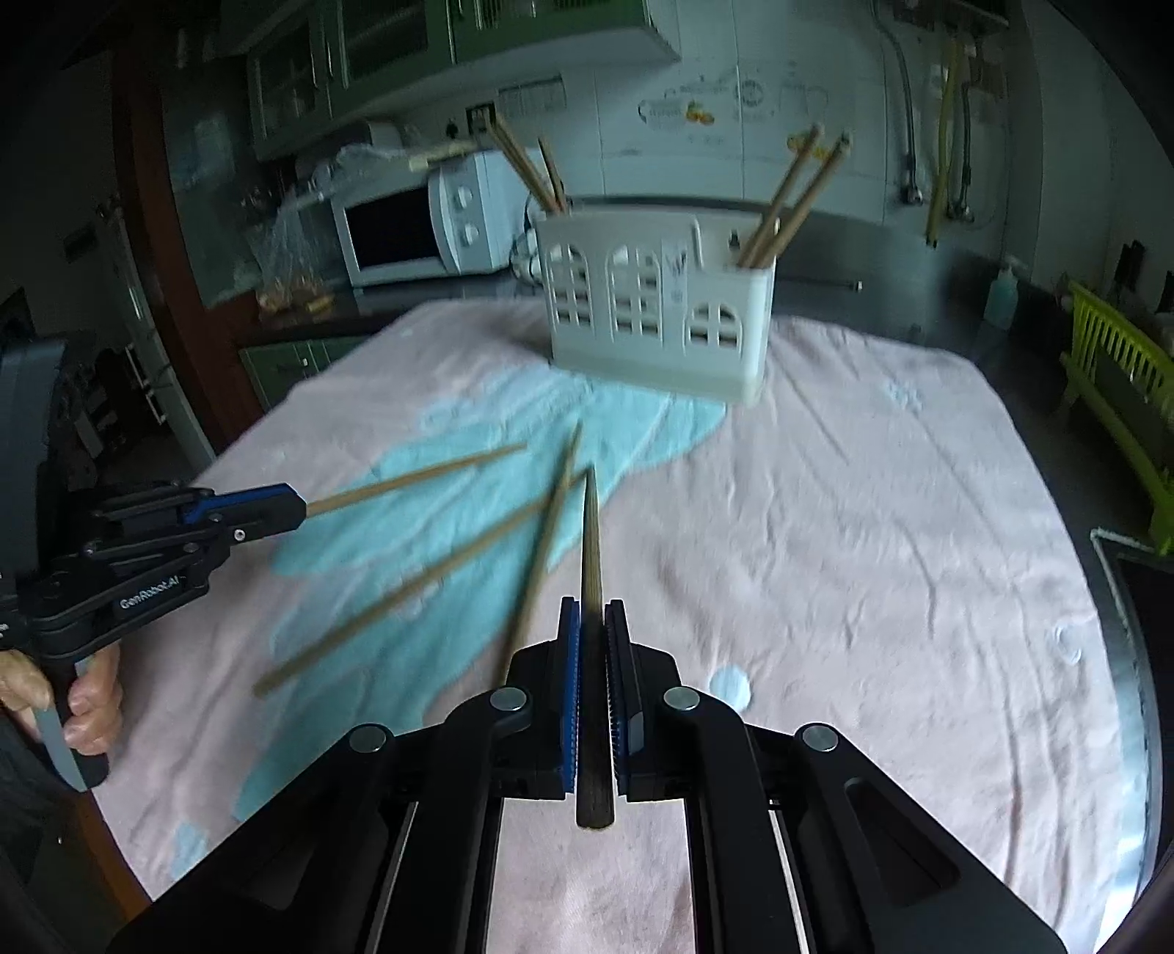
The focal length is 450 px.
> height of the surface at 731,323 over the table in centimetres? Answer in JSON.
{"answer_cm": 6.5}
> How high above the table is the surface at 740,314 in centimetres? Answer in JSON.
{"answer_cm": 7.3}
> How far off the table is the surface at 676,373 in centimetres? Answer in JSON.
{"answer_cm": 1.6}
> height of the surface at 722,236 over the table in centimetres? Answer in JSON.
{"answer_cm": 12.1}
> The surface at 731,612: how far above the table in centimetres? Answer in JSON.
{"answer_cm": 0.0}
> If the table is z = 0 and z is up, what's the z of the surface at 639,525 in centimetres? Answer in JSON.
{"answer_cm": 0.0}
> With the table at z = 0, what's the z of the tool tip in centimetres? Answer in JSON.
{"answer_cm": 7.0}
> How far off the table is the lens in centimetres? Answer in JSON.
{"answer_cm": 18.4}
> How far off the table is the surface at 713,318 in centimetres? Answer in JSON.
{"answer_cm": 6.7}
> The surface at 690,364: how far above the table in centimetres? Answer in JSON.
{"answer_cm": 2.6}
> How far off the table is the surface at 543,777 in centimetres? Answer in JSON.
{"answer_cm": 11.1}
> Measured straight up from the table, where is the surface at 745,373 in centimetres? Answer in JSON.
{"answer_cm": 2.6}
